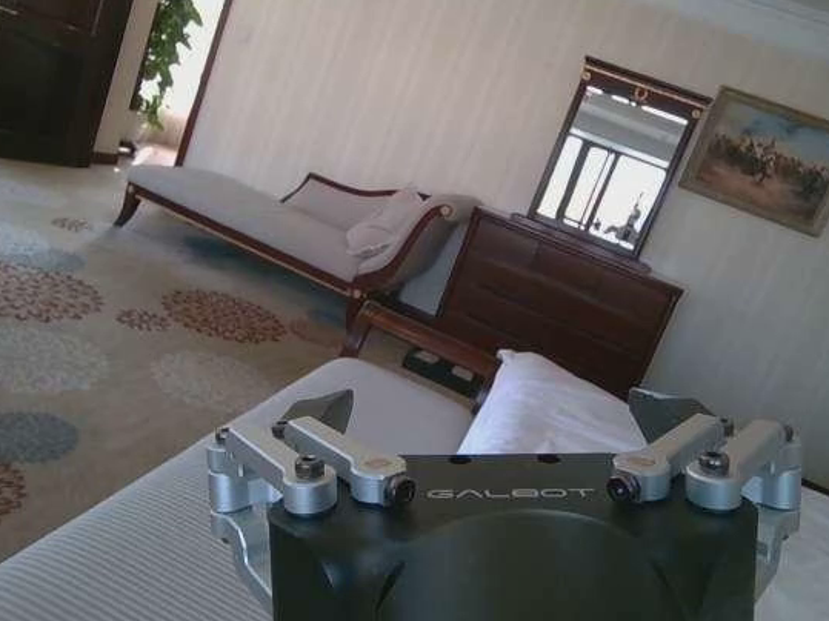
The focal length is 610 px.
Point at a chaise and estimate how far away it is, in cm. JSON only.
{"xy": [300, 231], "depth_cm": 335.9}
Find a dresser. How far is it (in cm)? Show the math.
Position in the image: (537, 289)
Edges: (454, 265), (659, 339)
Size in pixels = sqrt((659 - 454)^2 + (339 - 265)^2) = 218 px
Actual size: about 115.0 cm
Depth = focal length * actual size / size in pixels = 610 * 115.0 / 218 = 321.8 cm
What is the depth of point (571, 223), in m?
3.616
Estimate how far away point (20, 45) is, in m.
3.691
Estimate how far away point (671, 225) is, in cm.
352.6
